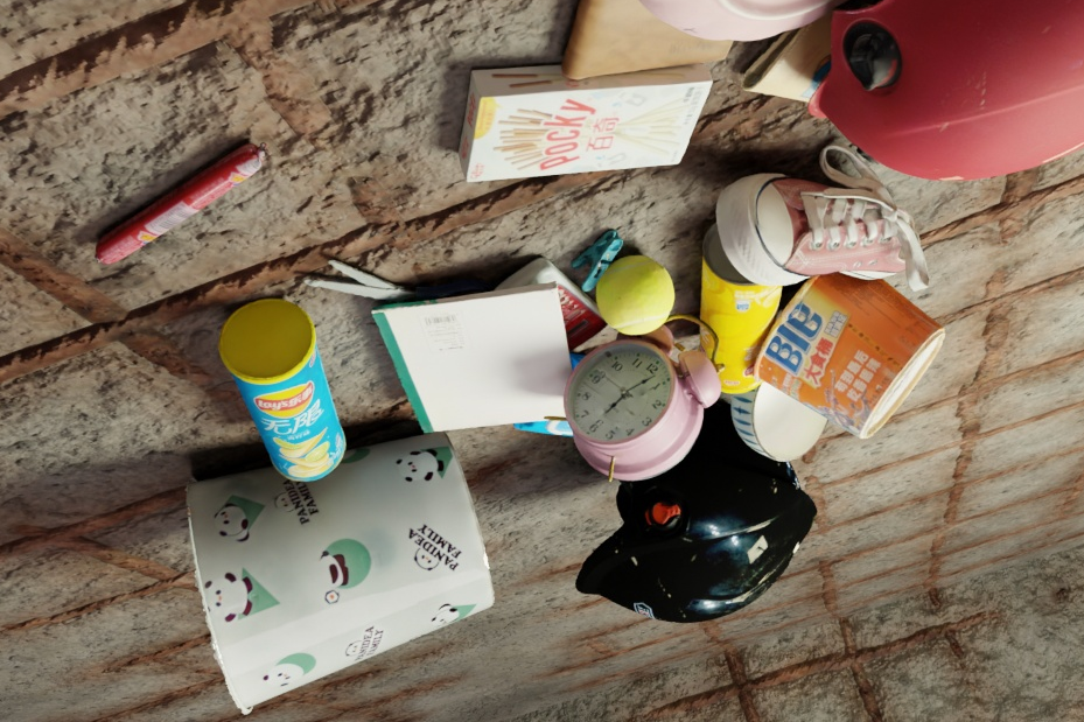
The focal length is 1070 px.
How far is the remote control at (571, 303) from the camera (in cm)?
91.2
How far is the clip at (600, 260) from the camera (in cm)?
86.4
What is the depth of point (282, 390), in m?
0.85
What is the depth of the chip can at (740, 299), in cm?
95.1
